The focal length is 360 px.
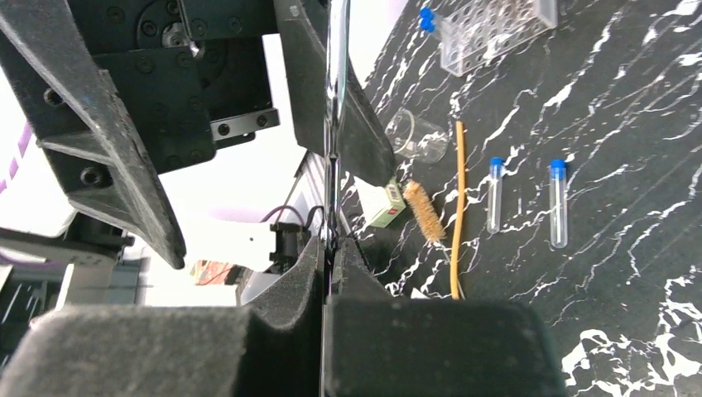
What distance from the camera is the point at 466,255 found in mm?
422

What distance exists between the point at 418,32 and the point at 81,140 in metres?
0.567

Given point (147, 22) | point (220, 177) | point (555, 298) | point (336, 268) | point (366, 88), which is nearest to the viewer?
point (336, 268)

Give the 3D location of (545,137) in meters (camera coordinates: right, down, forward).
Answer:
(0.200, -0.067, 0.368)

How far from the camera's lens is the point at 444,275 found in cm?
44.5

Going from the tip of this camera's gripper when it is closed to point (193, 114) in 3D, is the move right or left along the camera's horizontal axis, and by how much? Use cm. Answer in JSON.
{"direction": "left", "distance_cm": 6.1}

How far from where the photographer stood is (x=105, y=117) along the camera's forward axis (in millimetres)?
113

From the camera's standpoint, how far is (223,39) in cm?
16.1

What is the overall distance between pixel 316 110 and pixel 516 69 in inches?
13.81

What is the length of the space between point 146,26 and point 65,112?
0.154ft

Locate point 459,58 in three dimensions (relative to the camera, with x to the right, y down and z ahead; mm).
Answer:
(141, -189, 470)

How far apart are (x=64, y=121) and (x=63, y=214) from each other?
294 mm

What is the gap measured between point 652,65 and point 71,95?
1.306 ft

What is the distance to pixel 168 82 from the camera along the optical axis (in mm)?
147

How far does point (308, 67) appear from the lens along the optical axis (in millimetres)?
146

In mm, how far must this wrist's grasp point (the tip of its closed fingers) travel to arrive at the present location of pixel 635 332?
272

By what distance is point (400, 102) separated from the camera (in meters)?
0.592

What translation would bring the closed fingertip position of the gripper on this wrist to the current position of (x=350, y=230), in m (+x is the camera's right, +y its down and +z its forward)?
(0.006, 0.033, 0.494)

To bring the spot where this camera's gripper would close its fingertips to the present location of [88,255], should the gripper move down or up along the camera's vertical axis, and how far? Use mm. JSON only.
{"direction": "down", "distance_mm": 45}

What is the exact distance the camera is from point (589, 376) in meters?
0.294

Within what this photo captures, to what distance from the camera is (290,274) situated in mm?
101

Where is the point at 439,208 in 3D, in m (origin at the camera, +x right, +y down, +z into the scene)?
(0.116, 0.008, 0.475)

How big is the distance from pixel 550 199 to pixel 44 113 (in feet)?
1.244

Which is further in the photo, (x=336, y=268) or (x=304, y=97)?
(x=304, y=97)

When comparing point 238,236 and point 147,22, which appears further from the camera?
point 238,236

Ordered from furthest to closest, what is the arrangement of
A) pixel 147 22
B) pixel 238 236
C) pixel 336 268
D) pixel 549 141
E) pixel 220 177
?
pixel 220 177
pixel 238 236
pixel 549 141
pixel 147 22
pixel 336 268

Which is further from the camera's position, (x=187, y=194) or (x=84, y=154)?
(x=187, y=194)
